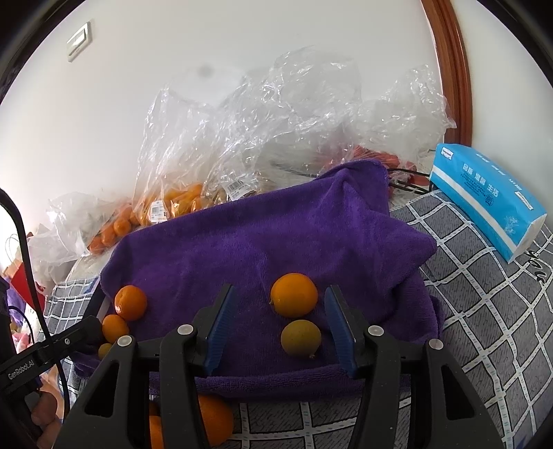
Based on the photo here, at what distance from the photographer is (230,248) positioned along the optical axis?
0.778 feet

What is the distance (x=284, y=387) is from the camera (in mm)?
92

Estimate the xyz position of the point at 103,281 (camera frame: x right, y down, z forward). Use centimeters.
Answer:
(-22.8, 5.9, 19.9)

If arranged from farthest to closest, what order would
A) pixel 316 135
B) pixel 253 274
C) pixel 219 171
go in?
1. pixel 219 171
2. pixel 316 135
3. pixel 253 274

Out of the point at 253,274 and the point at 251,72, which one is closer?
the point at 253,274

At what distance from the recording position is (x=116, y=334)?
0.144 m

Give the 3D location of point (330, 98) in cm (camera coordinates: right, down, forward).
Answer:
(5.5, -15.1, 19.5)

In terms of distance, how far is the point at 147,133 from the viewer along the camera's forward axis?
0.272 m

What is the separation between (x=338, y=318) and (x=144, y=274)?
0.255 metres

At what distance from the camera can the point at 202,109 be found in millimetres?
279

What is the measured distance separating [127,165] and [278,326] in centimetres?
45.5

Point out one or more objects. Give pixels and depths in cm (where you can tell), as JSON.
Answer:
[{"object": "round orange fruit", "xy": [294, 294], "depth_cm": 14.2}, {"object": "yellow-green fruit", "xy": [300, 338], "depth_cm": 11.9}, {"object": "blue tissue pack", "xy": [484, 200]}]

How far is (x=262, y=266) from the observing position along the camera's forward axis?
0.201m

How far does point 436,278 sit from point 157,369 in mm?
202

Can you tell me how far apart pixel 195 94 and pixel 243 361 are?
1.336 ft

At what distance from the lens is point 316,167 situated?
274mm

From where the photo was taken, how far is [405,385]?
0.087 metres

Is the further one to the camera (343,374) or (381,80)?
(381,80)
